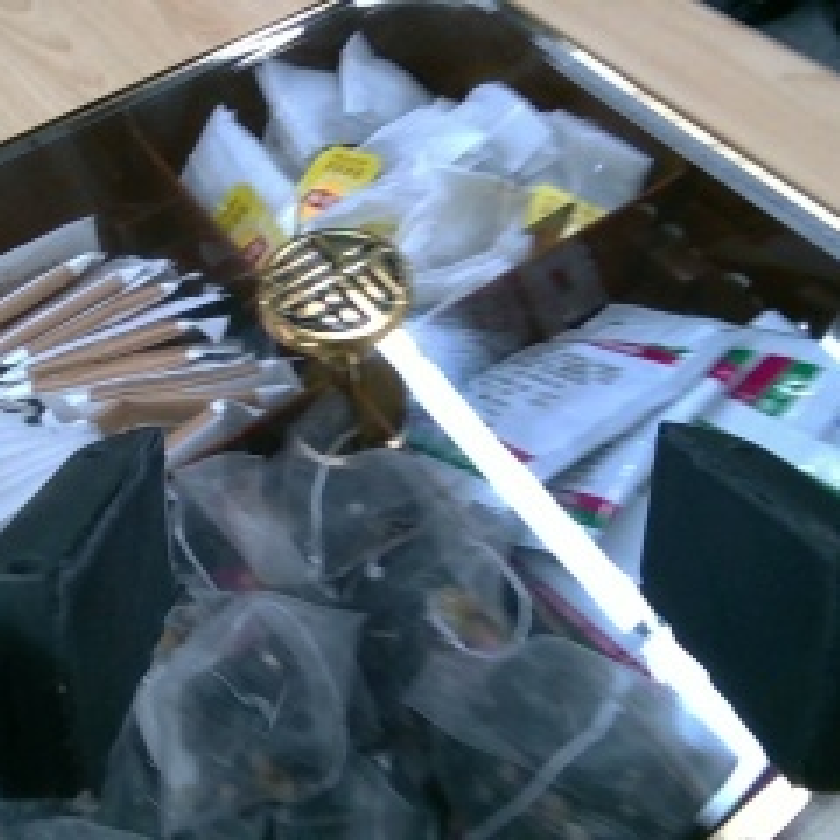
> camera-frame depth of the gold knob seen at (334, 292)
16 cm
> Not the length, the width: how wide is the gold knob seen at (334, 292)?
3 cm
